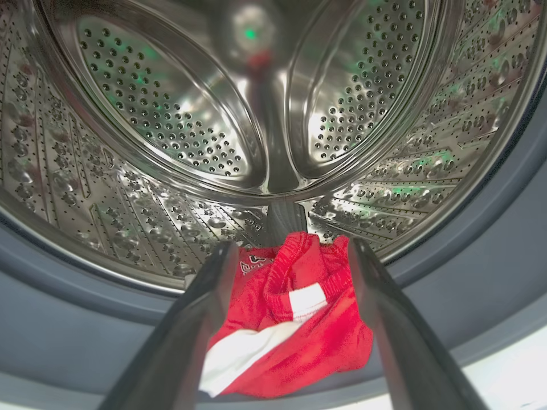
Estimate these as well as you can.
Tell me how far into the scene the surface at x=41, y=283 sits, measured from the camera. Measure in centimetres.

18 centimetres

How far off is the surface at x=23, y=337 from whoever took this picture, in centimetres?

15 centimetres

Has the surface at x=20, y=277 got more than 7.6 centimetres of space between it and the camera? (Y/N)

Y

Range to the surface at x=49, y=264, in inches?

7 inches

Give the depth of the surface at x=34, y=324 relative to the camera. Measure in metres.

0.16 metres

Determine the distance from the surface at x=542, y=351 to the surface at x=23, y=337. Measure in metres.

0.28 metres

